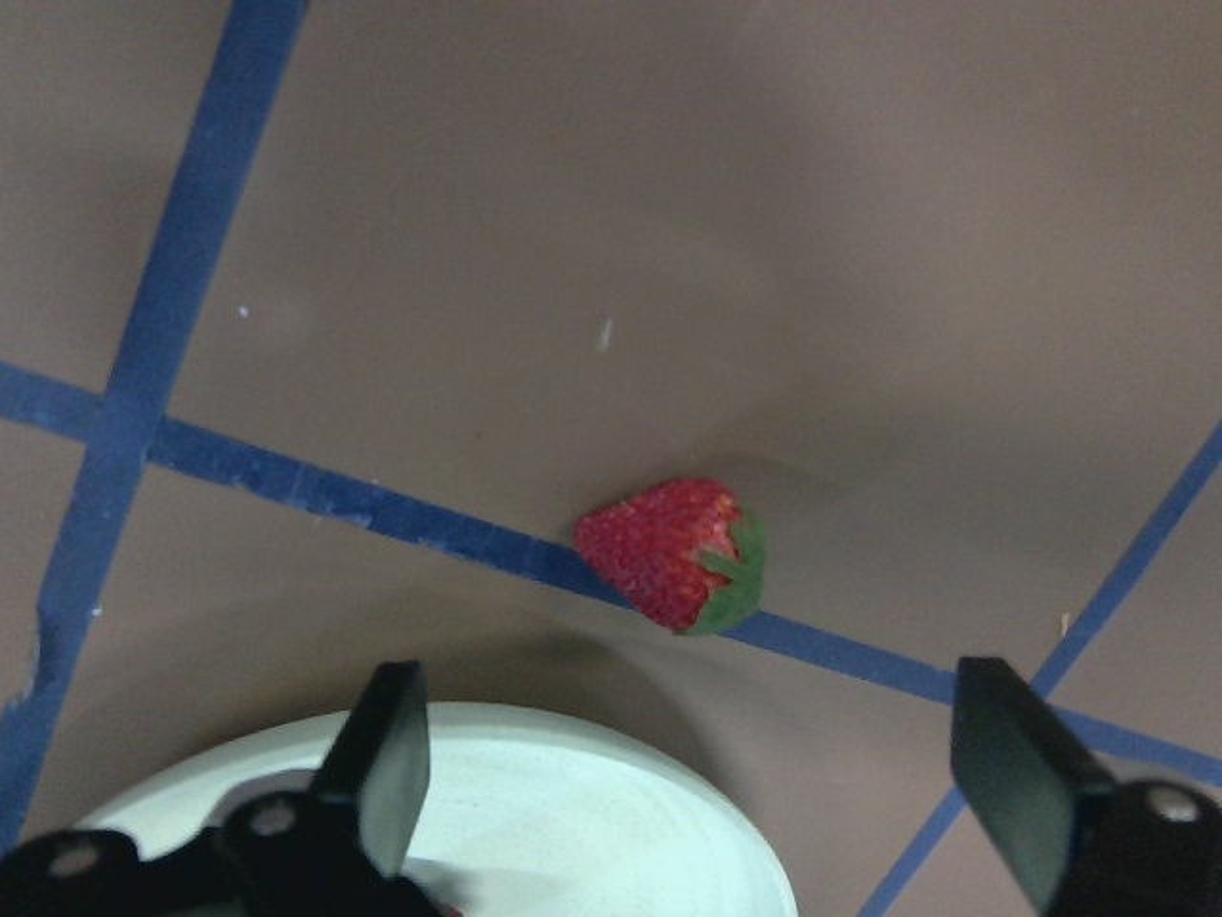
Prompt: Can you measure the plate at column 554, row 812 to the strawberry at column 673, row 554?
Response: Approx. 8.2 centimeters

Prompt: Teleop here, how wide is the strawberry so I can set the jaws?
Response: Approx. 3.3 centimeters

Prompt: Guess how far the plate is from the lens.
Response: Approx. 20.9 centimeters

